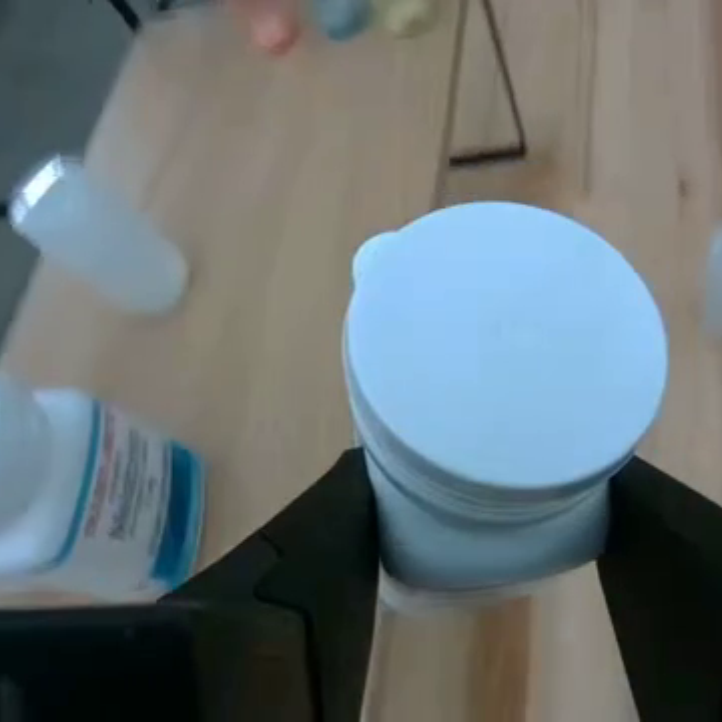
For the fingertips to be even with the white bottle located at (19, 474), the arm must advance 3.5 centimetres.
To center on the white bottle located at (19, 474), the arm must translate left.
